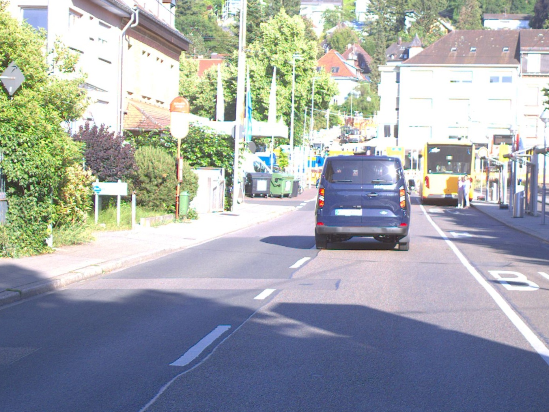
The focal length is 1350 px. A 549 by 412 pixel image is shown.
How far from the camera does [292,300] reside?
17.1 metres

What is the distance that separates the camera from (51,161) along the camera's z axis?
2253 centimetres

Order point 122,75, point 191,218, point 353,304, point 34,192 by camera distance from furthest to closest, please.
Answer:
point 122,75 > point 191,218 > point 34,192 > point 353,304

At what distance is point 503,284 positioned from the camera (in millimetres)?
19928

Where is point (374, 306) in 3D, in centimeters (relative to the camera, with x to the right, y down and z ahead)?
(121, 120, 1638)

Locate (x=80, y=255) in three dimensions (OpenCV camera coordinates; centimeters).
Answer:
(-340, 85, 2374)

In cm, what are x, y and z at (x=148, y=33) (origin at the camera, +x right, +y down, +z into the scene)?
(-510, -696, 5493)

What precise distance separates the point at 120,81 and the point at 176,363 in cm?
3967

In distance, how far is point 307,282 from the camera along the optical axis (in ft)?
66.0

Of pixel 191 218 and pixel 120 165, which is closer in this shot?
pixel 120 165

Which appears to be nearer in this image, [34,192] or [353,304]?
[353,304]

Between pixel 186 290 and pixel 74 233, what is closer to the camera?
pixel 186 290

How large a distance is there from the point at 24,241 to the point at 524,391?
1364cm

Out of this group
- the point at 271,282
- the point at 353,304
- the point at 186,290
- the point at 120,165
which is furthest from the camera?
the point at 120,165

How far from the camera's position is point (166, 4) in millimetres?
60094

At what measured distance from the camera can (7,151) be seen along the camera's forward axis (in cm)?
2181

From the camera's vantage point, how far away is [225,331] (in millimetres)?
13578

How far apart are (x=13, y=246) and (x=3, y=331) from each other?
7980 mm

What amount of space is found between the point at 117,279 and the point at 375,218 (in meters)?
8.07

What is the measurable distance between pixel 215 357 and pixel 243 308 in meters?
4.41

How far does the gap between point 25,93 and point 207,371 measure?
41.7 feet

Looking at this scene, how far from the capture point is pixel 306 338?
13134 millimetres

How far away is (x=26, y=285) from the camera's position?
17755 mm
